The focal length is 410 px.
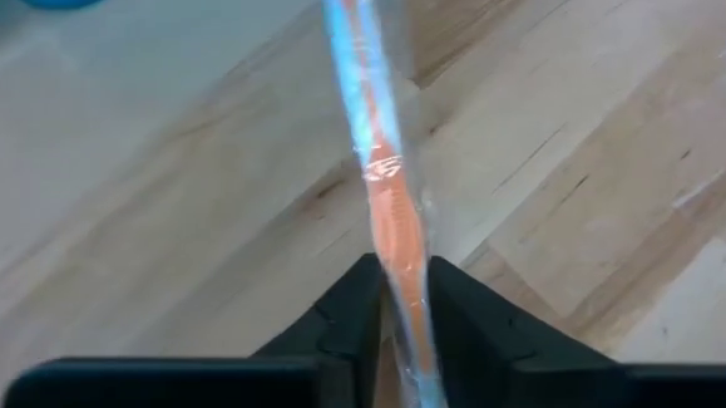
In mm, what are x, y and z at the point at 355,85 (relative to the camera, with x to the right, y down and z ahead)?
(-2, -29, 102)

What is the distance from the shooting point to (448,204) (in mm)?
102

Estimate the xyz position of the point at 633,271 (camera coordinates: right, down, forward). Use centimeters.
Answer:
(7.0, 1.7, 10.4)

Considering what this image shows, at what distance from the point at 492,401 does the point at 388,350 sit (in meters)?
0.031

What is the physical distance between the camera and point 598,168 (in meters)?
0.108

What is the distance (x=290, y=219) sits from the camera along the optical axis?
0.102 meters

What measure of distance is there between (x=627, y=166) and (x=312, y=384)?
0.109 metres

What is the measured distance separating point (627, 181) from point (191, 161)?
0.378ft

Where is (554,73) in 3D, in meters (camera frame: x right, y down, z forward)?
(0.054, -0.036, 0.113)

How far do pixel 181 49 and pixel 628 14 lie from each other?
0.128 meters

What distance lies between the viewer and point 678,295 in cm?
10.3

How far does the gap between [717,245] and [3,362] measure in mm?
179

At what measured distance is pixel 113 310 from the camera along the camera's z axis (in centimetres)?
9.6

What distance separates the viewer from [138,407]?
0.036 meters

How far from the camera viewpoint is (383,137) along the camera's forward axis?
0.099m

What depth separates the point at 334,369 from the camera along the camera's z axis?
40 mm

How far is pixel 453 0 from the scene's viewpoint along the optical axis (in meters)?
0.116
